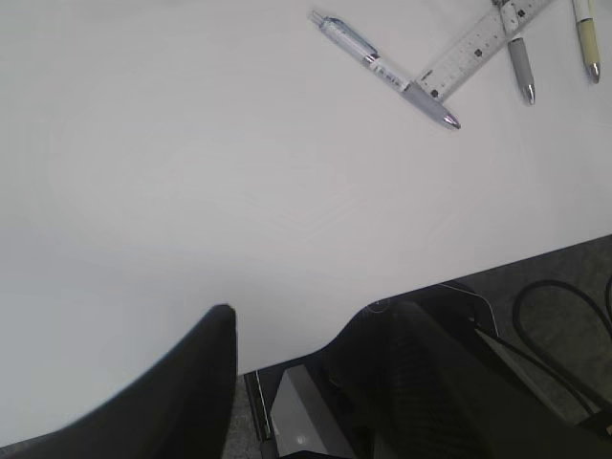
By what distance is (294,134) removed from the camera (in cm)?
36.7

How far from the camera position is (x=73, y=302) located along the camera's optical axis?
1.091 ft

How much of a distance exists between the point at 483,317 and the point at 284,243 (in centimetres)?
98.4

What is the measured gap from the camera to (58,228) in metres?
0.334

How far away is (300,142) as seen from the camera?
1.206 feet

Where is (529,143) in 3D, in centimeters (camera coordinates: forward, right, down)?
(40.1, 18.8, -6.0)

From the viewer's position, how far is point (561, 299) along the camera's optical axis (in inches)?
52.61

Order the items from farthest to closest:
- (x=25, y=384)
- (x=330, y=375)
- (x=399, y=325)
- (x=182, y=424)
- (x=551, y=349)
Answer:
1. (x=551, y=349)
2. (x=330, y=375)
3. (x=25, y=384)
4. (x=399, y=325)
5. (x=182, y=424)

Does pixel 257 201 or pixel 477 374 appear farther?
pixel 257 201

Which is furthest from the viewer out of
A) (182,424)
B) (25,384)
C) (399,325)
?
(25,384)

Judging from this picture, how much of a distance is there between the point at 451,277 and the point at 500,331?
1030mm

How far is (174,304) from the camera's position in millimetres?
344

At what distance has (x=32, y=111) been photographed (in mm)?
335

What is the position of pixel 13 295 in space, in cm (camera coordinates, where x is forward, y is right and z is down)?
(32.6, -20.1, 5.5)

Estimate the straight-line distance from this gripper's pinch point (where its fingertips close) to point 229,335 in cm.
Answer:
2.3

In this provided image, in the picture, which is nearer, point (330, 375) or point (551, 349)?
point (330, 375)

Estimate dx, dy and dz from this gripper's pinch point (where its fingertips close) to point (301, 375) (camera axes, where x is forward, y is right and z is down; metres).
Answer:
(0.793, -0.012, 0.279)

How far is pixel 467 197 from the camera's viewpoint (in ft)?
1.276

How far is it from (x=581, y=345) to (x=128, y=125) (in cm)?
142.0

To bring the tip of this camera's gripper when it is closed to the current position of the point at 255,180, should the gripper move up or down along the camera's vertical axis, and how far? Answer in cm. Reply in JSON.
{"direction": "up", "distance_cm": 5.8}

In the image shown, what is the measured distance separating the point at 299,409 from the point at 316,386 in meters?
0.064

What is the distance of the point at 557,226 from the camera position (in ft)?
1.320

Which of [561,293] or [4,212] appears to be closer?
[4,212]

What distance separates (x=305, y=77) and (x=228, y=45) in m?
0.064

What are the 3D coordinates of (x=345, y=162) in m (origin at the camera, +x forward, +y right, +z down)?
(0.373, 0.031, -0.042)

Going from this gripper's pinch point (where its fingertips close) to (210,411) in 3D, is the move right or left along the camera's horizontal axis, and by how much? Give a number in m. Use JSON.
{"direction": "left", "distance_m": 0.021}

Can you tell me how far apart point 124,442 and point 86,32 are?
1.154 ft
